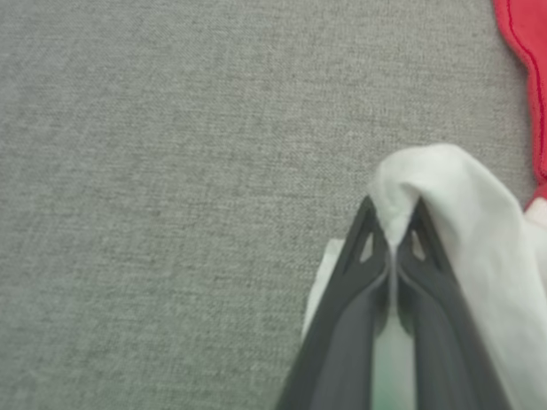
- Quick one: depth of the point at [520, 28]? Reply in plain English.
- Approximately 14.3 centimeters.
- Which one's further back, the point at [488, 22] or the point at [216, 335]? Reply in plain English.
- I'd go with the point at [488, 22].
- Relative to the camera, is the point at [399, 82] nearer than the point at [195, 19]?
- yes
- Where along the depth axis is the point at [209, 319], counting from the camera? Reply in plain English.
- Around 11.2 centimeters.
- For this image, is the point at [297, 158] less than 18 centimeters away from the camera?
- yes
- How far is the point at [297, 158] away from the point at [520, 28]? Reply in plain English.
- roughly 10.0 centimeters
